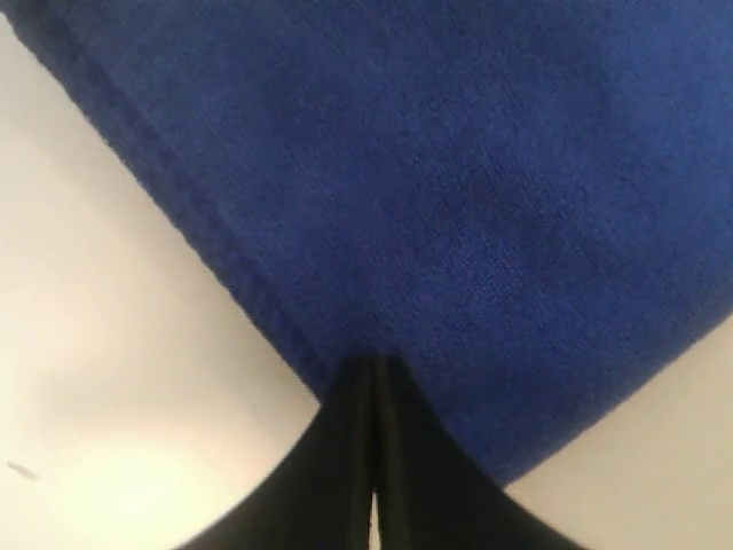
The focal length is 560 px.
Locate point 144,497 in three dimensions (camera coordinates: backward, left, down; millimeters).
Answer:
(-133, 51, 58)

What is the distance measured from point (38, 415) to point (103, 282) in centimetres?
3.3

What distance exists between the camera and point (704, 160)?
144 mm

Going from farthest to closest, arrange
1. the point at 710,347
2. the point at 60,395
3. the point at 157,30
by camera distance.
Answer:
the point at 710,347 → the point at 60,395 → the point at 157,30

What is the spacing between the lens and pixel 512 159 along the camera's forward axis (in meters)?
0.130

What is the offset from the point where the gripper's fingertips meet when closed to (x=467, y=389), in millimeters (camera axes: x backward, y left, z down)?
(-5, -21, -1)

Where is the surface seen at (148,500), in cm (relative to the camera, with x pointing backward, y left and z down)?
(-13.3, 5.1, 5.9)

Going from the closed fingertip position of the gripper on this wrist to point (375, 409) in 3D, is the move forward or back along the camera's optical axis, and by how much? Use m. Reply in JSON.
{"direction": "back", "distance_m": 0.026}

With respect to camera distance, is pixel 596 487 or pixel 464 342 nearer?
pixel 464 342

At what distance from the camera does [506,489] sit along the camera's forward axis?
0.488 feet

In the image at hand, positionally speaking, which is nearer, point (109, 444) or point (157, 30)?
point (157, 30)

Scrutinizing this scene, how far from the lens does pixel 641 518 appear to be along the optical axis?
0.153m

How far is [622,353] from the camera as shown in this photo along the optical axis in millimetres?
137

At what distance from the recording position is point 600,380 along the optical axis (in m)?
0.135

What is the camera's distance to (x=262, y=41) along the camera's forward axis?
11.6cm

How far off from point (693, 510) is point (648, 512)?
13 millimetres

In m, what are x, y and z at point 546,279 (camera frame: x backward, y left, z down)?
(-0.131, -0.042, 0.007)

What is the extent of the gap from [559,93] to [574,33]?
1.5cm

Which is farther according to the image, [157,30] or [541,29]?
[541,29]

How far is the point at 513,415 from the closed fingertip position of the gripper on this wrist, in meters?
0.033

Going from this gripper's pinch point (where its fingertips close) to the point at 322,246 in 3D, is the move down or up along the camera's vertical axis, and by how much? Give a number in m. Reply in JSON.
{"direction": "up", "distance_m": 0.032}

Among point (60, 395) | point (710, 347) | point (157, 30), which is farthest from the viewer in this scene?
point (710, 347)

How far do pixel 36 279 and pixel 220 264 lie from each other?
5.0 centimetres

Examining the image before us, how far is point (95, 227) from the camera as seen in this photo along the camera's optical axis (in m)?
0.130

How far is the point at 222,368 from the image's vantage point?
13.5 centimetres

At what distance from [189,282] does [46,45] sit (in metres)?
0.057

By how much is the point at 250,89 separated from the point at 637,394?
0.413ft
